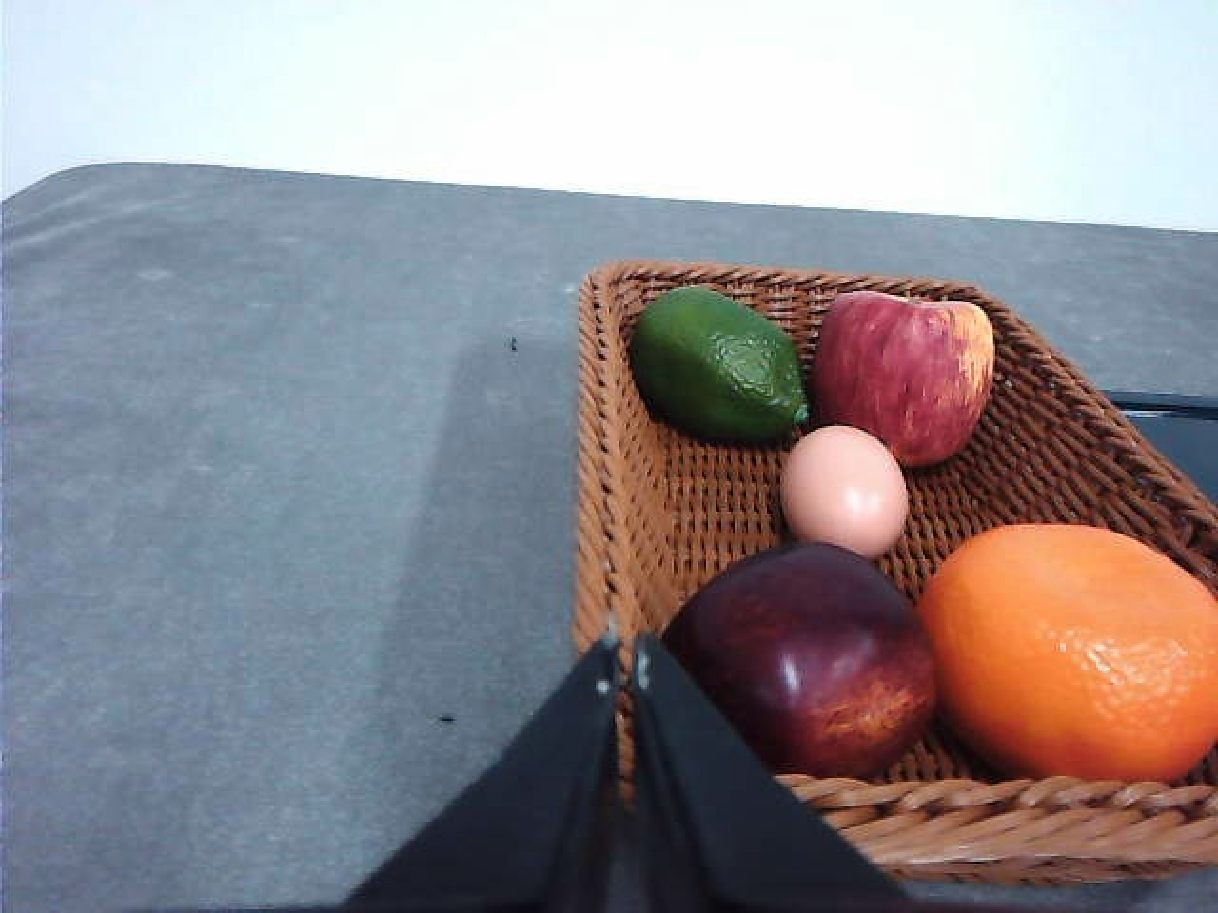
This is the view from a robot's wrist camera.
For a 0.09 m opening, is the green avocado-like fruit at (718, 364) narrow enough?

yes

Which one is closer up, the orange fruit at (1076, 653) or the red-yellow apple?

the orange fruit

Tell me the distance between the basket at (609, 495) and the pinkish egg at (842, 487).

0.090 m

